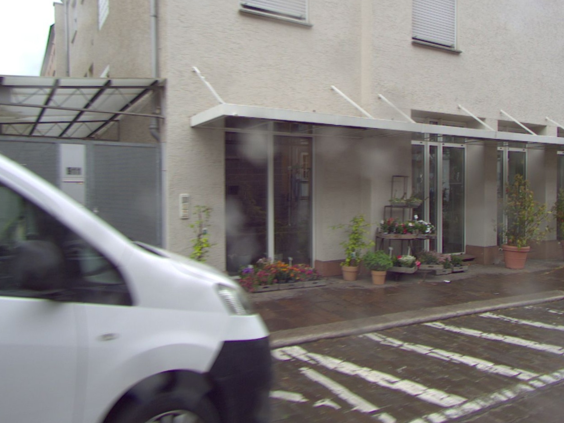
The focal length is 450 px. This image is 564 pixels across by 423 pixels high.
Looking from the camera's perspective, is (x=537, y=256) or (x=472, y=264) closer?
(x=472, y=264)

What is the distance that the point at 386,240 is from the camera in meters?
7.80

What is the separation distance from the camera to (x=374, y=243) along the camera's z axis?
8.18 m

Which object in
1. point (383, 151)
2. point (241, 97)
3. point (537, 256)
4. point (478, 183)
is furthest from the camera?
point (537, 256)

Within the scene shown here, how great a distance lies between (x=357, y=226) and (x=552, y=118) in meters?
6.10

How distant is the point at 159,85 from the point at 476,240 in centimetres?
739

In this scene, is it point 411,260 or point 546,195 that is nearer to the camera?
point 411,260

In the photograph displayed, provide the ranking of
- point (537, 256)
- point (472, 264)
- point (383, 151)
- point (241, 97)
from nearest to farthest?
point (241, 97) < point (383, 151) < point (472, 264) < point (537, 256)

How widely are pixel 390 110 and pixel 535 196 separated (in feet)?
17.2

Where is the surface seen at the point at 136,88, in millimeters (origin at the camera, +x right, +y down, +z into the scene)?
(-2332, -1894, 7065)

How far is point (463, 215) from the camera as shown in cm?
1016

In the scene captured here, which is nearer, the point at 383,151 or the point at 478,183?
the point at 383,151

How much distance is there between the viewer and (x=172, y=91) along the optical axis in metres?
6.40

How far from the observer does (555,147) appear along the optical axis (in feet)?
39.5

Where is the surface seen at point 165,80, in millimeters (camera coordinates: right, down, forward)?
(-1677, -1826, 6361)

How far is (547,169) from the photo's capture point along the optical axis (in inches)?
435

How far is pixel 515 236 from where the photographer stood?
30.3ft

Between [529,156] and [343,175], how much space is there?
592cm

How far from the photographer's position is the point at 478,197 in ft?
32.3

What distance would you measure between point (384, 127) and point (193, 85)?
3.60m

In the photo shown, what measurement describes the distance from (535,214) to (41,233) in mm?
9554

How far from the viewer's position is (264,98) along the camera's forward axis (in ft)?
23.4

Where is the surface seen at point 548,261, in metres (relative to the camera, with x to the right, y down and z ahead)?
(5.69, 1.03, 9.69)
